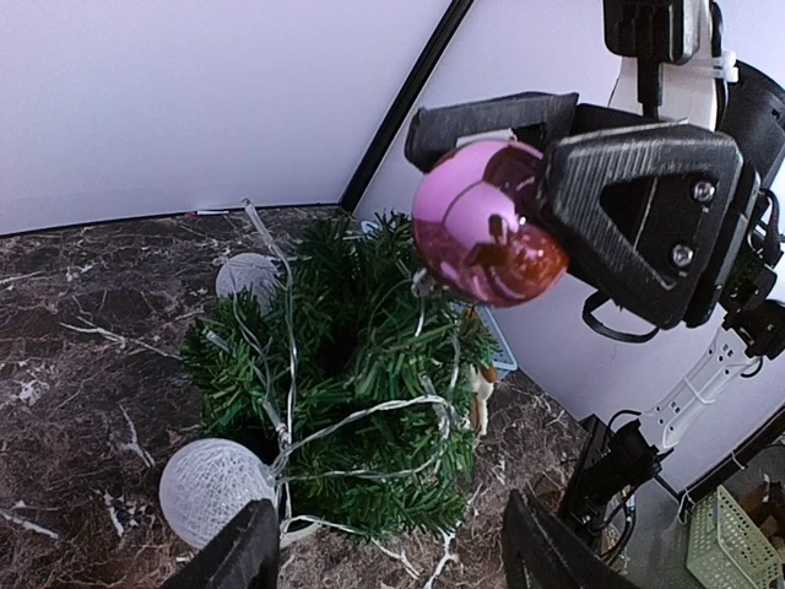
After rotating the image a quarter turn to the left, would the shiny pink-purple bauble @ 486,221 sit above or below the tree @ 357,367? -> above
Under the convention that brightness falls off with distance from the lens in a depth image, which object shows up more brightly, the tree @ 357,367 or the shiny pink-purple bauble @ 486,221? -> the shiny pink-purple bauble
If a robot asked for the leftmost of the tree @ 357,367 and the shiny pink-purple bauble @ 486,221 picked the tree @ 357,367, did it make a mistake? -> no
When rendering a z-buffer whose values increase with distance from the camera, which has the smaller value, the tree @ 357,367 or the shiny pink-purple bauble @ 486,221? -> the shiny pink-purple bauble
